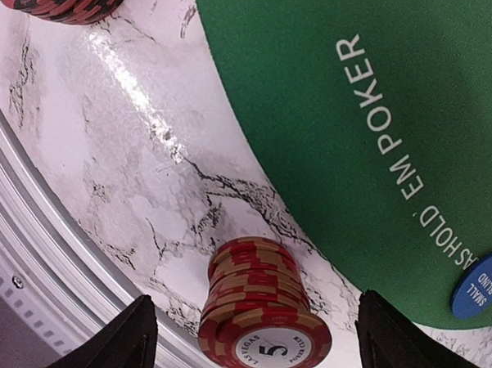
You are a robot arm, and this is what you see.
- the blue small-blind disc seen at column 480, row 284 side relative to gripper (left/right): Right
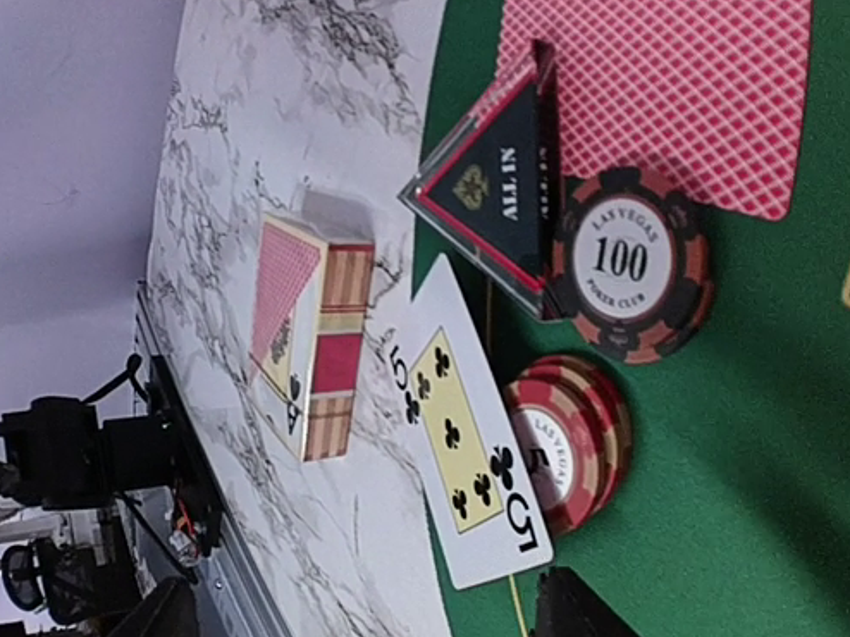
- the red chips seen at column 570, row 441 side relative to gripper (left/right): Right
